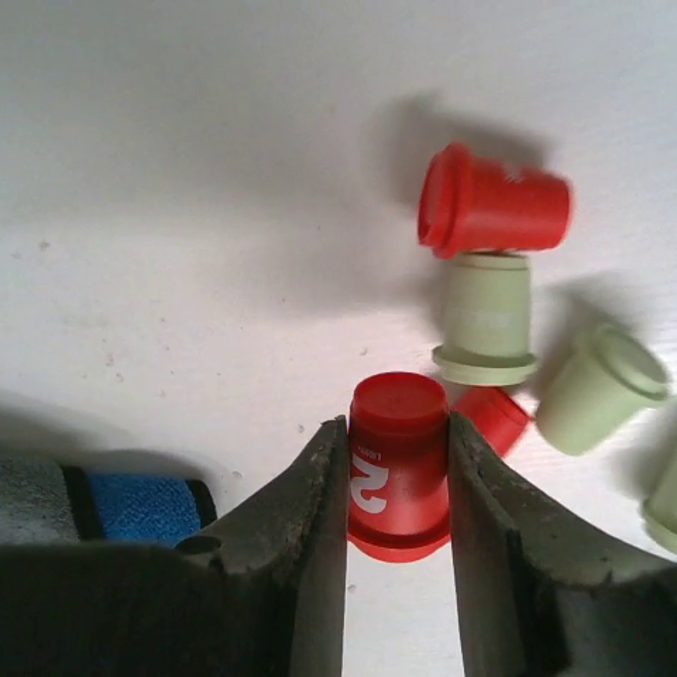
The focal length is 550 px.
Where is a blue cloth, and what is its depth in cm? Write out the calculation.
Pixel: (147, 508)
Opposite edges: (95, 504), (198, 513)
Span in pixels = √((198 - 95)² + (513 - 504)²) = 103 px
Physical span ≈ 4.4 cm
Depth = focal length × physical span / span in pixels = 550 × 4.4 / 103 = 23.5 cm
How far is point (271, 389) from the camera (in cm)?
23.2
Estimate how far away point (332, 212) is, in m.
0.201
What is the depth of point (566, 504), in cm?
24.0
